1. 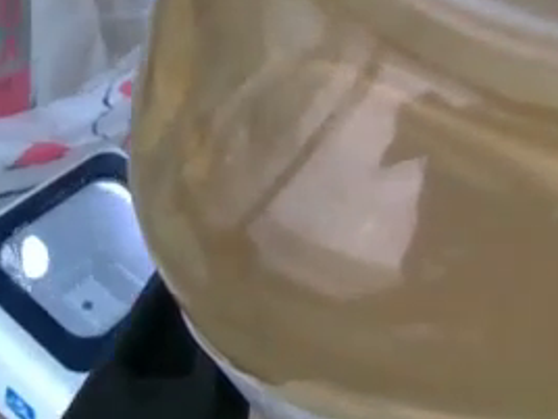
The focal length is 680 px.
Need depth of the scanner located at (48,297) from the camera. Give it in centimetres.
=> The camera is 30.0 centimeters from the scanner located at (48,297).
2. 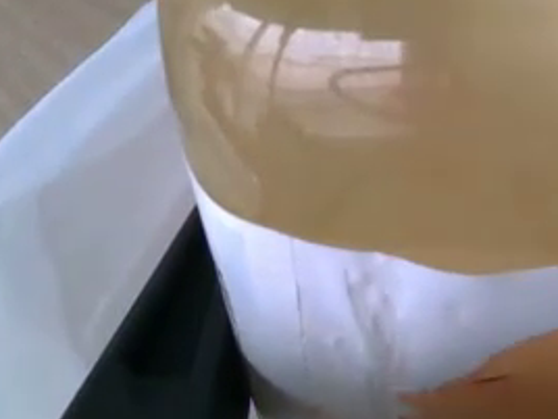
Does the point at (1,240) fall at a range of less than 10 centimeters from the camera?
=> No
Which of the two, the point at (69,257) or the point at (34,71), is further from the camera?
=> The point at (34,71) is the farther one.
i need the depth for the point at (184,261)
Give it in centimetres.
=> Roughly 10.2 centimeters.
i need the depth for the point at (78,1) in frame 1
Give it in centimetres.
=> About 48.3 centimeters.
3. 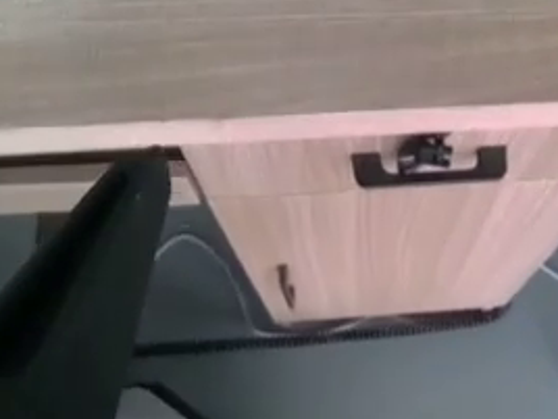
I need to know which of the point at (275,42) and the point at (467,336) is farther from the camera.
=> It's the point at (467,336).
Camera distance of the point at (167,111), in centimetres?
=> Its depth is about 37.0 centimeters.
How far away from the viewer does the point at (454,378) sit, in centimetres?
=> I'd estimate 96.0 centimeters.
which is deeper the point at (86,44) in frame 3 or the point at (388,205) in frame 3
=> The point at (388,205) in frame 3 sits farther back.
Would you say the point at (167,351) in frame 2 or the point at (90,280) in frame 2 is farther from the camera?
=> That's the point at (90,280) in frame 2.
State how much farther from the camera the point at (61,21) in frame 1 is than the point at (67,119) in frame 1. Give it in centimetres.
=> The point at (61,21) in frame 1 is farther by 13.2 centimeters.
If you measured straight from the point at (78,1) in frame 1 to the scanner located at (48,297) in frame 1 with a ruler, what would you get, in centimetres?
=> That's roughly 25.8 centimeters.
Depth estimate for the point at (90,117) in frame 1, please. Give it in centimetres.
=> I'd estimate 34.3 centimeters.
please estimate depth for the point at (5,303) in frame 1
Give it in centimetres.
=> 29.4 centimeters from the camera.
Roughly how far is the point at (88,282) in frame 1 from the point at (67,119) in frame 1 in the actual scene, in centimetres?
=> 8.1 centimeters
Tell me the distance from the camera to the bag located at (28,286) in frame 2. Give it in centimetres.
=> Roughly 22.4 centimeters.
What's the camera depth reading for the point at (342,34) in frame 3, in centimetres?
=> Somewhere near 37.9 centimeters.
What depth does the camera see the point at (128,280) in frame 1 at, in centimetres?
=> Maybe 31.1 centimeters.
